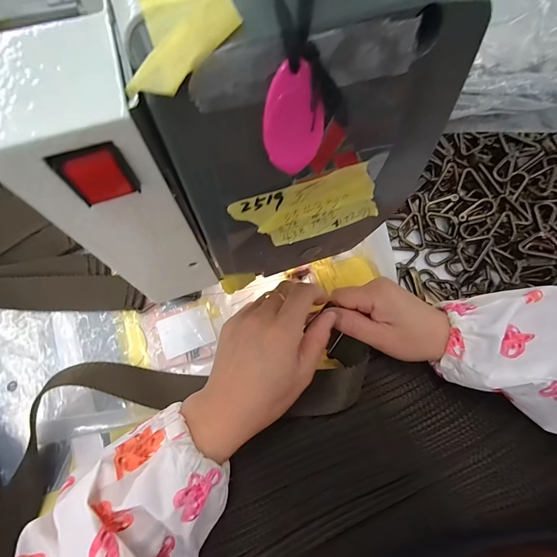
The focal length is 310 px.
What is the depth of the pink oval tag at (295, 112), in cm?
9.7
